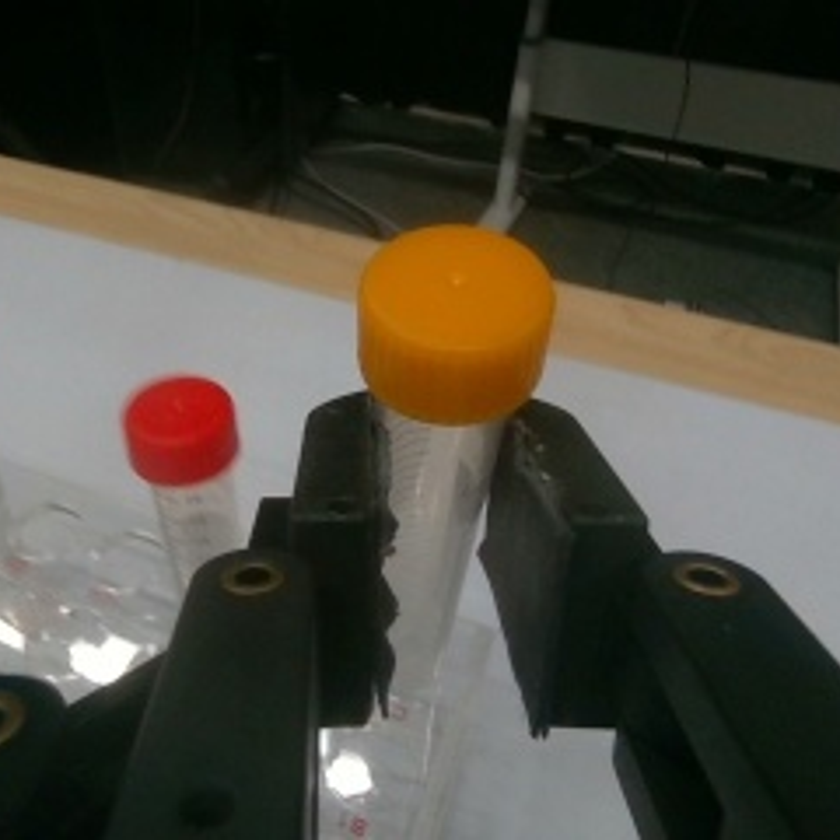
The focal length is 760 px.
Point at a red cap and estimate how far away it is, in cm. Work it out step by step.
Location: (176, 411)
Edge pixels: (127, 432), (236, 432)
Apparent size = 236 - 127 = 109 px
Real size ≈ 1.9 cm
Depth = focal length × real size / apparent size = 760 × 1.9 / 109 = 13.2 cm
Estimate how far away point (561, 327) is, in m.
0.415
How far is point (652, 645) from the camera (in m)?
0.066
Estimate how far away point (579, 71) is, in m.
1.532
